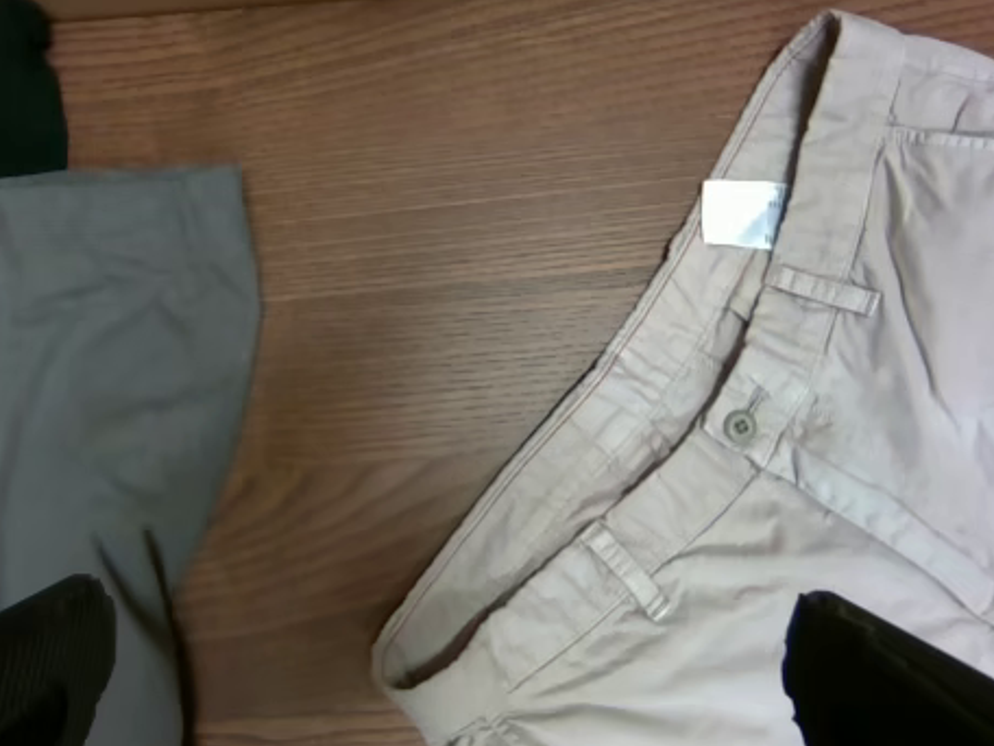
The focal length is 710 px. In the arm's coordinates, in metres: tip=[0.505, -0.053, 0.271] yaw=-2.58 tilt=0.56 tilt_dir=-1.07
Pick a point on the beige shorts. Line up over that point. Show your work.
Beige shorts: pixel (918, 345)
Spot straight below the gripper: (434, 486)
Error right in the image ≈ 0.235 m
Error up in the image ≈ 0.072 m
Image right, in the arm's axes = (cos(yaw), sin(yaw)) = (cos(-2.58), sin(-2.58)) = (-0.846, -0.533)
Image up, in the arm's axes = (-sin(yaw), cos(yaw)) = (0.533, -0.846)
Move = error right × image right + error up × image up = 0.235 × (-0.846, -0.533) + 0.072 × (0.533, -0.846) = (-0.160, -0.186) m
New position = tip + move = (0.505, -0.053) + (-0.160, -0.186) = (0.345, -0.239) m
Length of the move = √((-0.160)² + (-0.186)²) = 0.245 m
Lined up already (within 0.02 m)? 0.245 ≥ 0.02, so no
